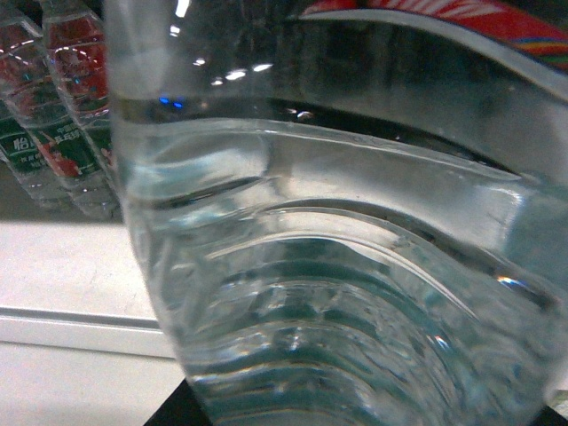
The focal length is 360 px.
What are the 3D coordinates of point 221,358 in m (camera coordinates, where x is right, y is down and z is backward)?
(-0.016, 0.032, -0.082)

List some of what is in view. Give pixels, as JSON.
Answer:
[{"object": "clear ribbed water bottle", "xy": [355, 294]}]

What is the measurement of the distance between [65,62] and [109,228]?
0.542 feet

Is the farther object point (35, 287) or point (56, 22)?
point (35, 287)

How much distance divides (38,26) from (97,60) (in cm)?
5.0

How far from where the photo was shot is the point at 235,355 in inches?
3.41

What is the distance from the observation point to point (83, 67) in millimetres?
262

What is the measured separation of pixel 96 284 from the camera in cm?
31.7

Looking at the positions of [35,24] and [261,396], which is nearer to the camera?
[261,396]

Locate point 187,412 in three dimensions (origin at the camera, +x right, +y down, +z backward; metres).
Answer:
(-0.023, 0.042, -0.079)

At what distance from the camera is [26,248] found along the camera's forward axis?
1.181ft

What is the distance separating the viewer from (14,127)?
1.058 feet

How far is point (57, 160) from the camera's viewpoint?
31.9 centimetres

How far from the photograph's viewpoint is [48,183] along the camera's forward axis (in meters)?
0.37

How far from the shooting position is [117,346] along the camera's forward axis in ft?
0.98

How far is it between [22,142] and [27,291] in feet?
0.46

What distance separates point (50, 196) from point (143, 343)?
0.21m

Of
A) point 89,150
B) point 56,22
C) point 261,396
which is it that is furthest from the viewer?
point 89,150
